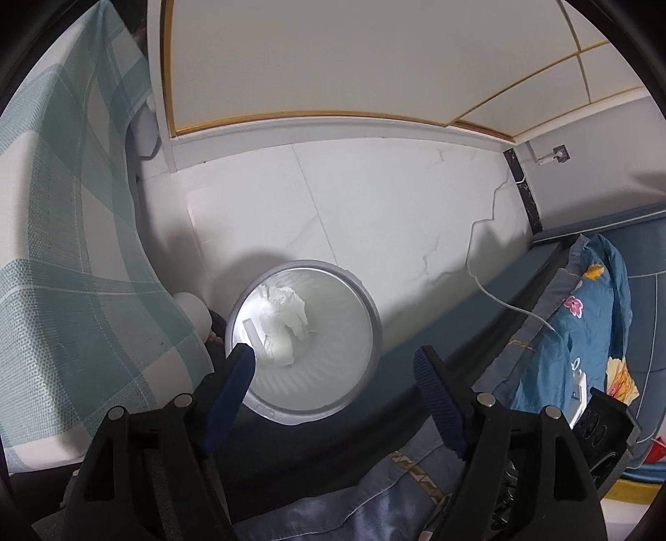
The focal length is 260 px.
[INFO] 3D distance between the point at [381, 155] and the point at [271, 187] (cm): 34.4
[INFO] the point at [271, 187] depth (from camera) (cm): 52.7
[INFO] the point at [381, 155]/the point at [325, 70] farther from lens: point at [381, 155]
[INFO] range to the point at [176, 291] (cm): 43.3
